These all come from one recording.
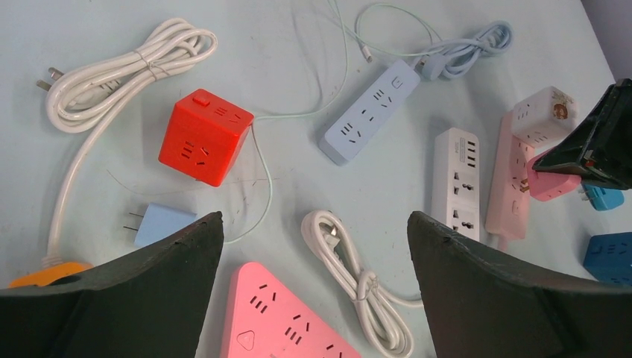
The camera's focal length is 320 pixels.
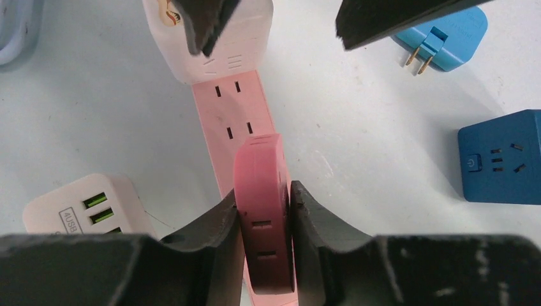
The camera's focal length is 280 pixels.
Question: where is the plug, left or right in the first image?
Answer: Right.

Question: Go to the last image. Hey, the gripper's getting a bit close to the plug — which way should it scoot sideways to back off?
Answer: Left.

